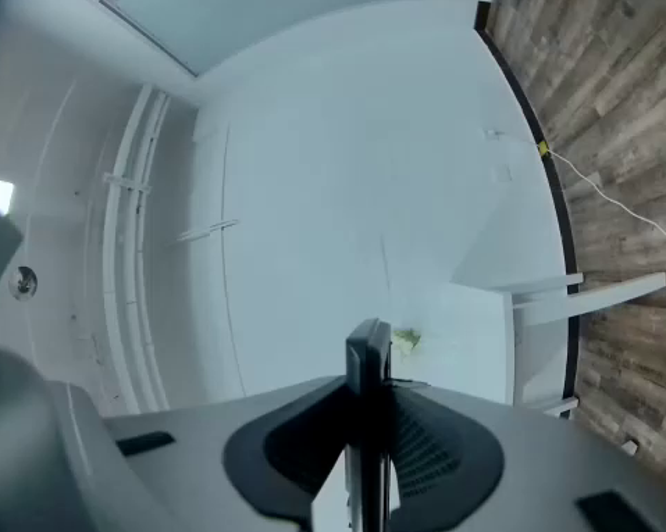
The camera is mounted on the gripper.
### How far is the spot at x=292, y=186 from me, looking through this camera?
132.7 cm

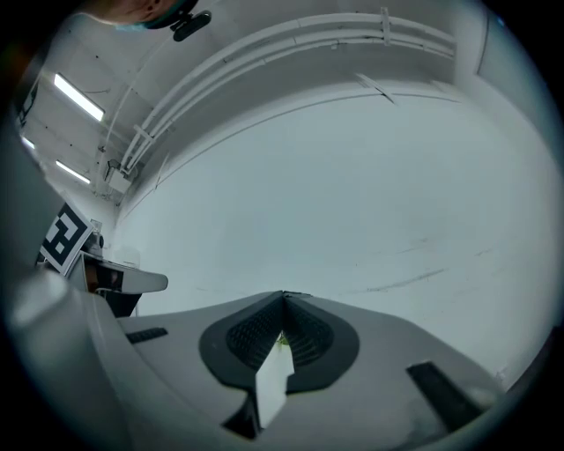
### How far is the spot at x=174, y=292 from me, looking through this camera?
64.1 cm

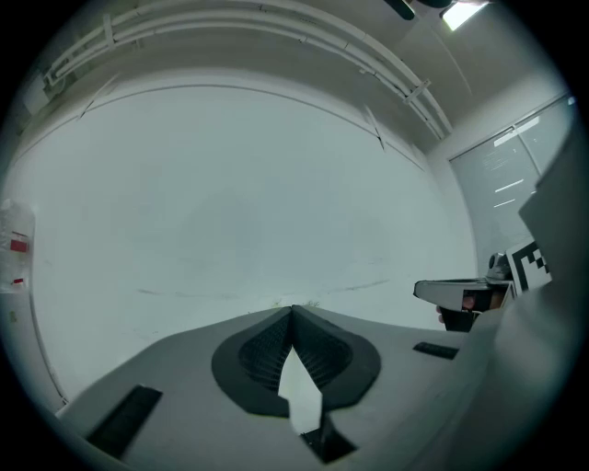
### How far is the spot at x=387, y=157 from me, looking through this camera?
92.0 cm

